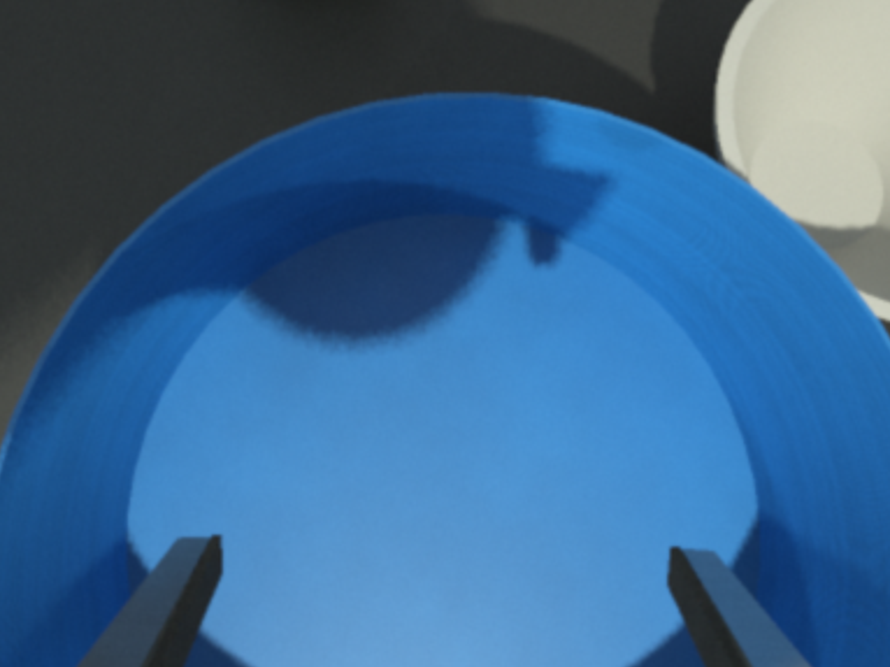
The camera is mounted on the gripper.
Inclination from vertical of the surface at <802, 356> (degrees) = 2
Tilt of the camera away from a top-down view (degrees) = 9
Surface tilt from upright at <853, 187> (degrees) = 90
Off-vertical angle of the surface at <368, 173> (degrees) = 3
